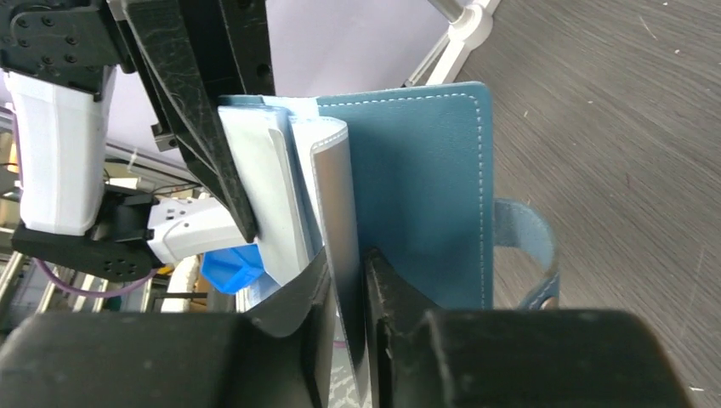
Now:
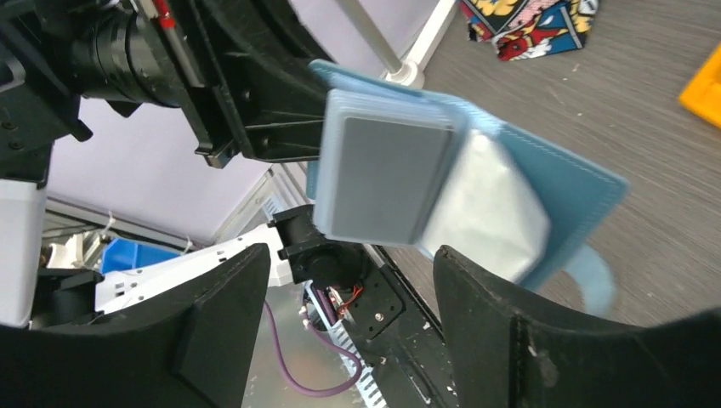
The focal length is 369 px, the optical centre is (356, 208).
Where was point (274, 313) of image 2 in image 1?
hidden
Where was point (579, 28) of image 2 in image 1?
out of view
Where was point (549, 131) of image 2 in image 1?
[630, 76]
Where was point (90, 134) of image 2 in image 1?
moved
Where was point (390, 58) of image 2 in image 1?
[448, 4]
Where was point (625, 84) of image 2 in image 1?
out of view
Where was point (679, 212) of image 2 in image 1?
out of view
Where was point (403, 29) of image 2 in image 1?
out of view
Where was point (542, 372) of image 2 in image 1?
on the gripper
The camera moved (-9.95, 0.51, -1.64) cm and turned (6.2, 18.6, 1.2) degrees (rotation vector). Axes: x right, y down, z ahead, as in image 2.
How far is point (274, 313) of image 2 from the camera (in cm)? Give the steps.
Match in image 1: hidden, so can't triangulate
Depth by eye ≈ 59.7 cm
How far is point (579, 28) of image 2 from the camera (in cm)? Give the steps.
Match in image 1: out of view, so can't triangulate
Depth by eye ≈ 44.9 cm
